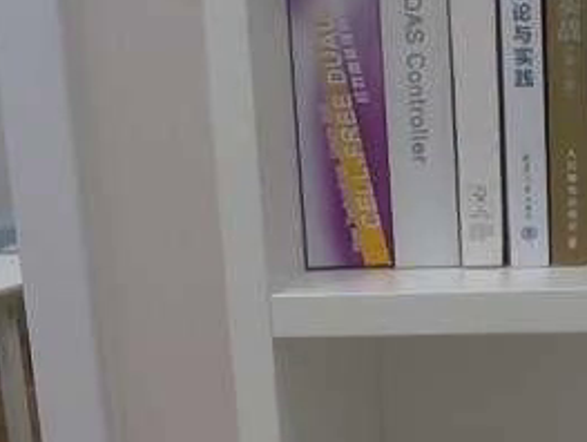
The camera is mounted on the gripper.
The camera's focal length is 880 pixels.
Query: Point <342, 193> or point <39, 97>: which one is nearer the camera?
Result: Point <342, 193>
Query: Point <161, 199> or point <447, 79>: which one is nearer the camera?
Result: Point <447, 79>
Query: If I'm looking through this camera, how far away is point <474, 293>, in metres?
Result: 0.34 m
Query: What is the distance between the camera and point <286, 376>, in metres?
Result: 0.38 m
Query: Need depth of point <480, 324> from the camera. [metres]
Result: 0.34 m
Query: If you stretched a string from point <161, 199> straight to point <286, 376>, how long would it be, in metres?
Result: 0.28 m
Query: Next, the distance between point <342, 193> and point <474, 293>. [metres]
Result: 0.10 m
